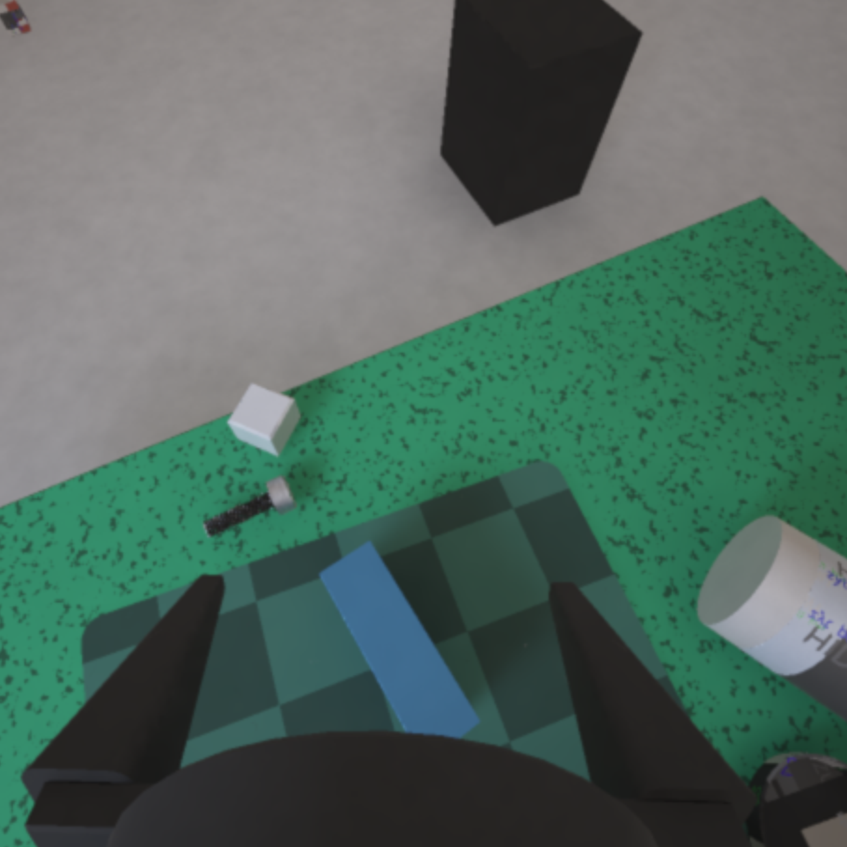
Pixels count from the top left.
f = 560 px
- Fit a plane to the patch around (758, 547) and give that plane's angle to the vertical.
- Approximately 0 degrees.
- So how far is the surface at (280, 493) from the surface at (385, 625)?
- Approximately 8.9 centimeters.
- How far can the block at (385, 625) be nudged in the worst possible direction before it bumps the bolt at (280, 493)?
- Approximately 4.3 centimeters.
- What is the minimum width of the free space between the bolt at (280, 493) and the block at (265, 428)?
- Approximately 1.5 centimeters.
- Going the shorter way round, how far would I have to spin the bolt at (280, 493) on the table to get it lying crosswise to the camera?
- Approximately 28 degrees.
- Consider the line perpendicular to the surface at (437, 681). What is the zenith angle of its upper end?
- Approximately 0 degrees.
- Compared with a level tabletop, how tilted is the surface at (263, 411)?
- Approximately 0 degrees.
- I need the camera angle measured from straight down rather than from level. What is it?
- Approximately 23 degrees.
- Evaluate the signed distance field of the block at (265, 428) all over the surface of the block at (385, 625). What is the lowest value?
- Approximately 7.6 centimeters.
